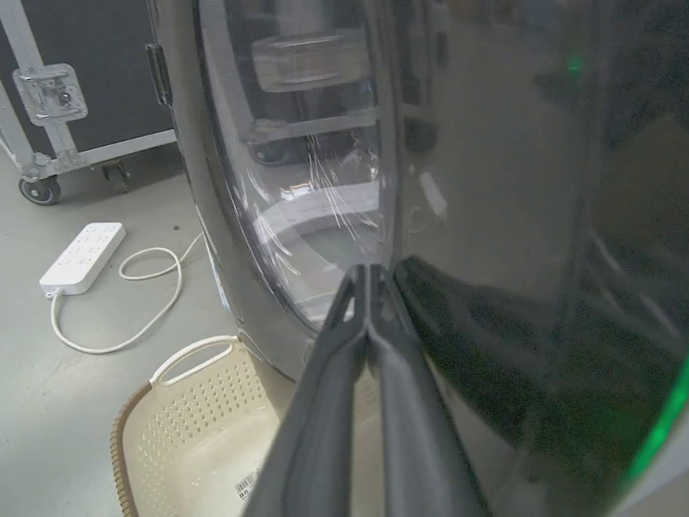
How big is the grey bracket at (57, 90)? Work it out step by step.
Actual span ≈ 12.4 cm
Opposite edges: (24, 103), (78, 83)
Apparent span = √((78 − 24)² + (103 − 83)²) = 58 px
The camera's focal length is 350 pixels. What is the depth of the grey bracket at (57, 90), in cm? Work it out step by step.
Distance = focal length × actual span ÷ apparent span = 350 × 12.4 ÷ 58 = 74.8 cm
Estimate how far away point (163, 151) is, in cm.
135.9
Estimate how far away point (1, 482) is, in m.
0.46
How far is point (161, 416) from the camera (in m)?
0.46
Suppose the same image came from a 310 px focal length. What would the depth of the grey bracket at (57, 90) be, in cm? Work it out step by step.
Distance = focal length × actual span ÷ apparent span = 310 × 12.4 ÷ 58 = 66.3 cm
